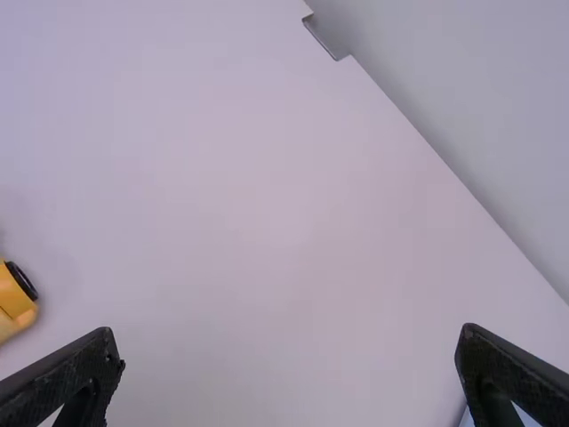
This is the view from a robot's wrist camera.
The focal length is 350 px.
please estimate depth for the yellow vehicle Approx. 18.5 cm
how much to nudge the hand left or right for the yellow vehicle 14.4 cm left
